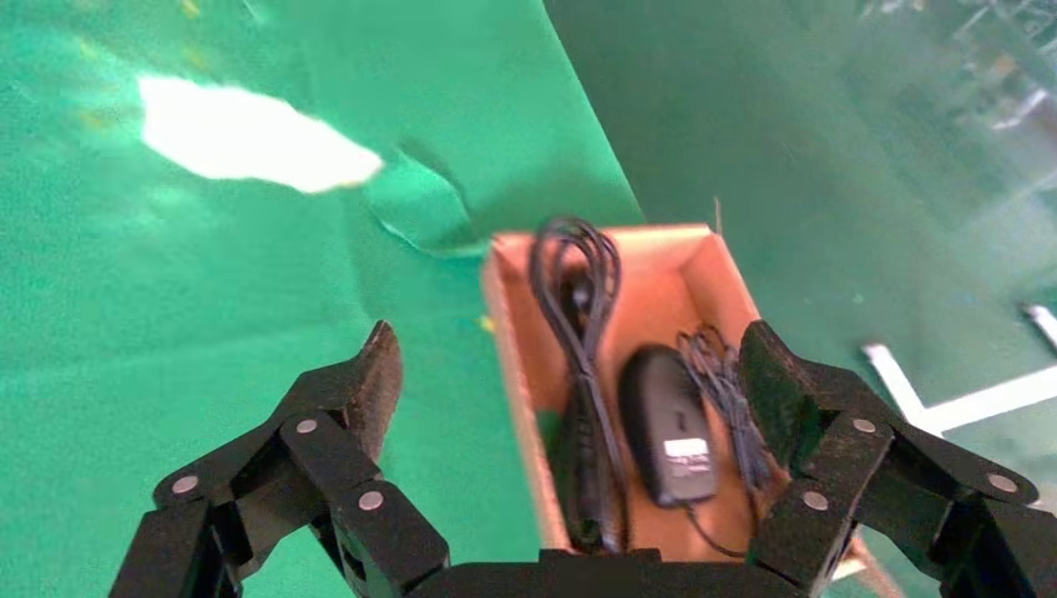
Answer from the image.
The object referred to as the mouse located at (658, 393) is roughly 4.3 inches long.
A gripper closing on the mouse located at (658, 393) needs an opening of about 2.3 inches.
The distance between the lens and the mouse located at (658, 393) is 14.5 inches.
